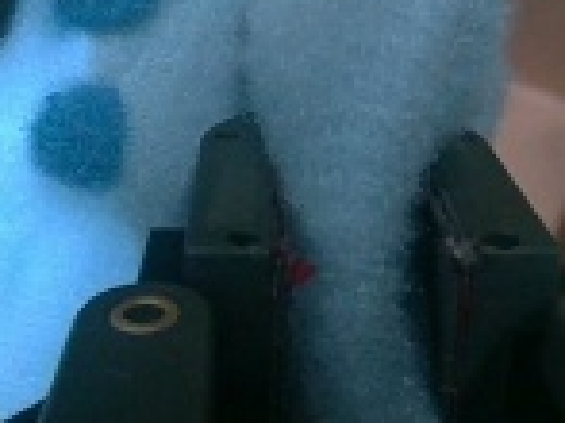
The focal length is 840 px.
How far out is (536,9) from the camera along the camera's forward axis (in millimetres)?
175

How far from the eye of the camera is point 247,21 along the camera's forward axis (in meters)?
0.102

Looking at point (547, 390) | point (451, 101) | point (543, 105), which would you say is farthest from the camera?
point (543, 105)

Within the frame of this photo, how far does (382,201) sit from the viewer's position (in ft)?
0.286

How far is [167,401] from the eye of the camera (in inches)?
2.30

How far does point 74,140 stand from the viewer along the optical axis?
110 millimetres

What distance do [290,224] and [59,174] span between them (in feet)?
0.121

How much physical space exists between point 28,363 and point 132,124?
36 mm

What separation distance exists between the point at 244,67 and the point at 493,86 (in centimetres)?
3.0

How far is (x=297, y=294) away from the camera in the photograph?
0.085 meters

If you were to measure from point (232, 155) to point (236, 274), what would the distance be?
21 millimetres

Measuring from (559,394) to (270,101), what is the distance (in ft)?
0.152

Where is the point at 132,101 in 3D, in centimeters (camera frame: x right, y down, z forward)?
(-1.8, -1.3, 10.0)

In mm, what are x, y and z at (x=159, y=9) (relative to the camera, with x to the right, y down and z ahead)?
(-15, -24, 99)

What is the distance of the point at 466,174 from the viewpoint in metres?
0.087

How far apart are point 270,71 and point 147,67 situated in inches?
0.59

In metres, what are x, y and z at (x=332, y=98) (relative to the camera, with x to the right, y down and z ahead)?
(0.005, -0.012, 0.091)

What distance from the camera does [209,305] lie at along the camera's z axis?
71 millimetres

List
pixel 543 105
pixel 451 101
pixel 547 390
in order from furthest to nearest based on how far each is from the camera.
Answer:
1. pixel 543 105
2. pixel 451 101
3. pixel 547 390

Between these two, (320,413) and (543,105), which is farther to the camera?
(543,105)

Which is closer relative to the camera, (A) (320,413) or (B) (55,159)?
(A) (320,413)

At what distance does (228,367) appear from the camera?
0.075m
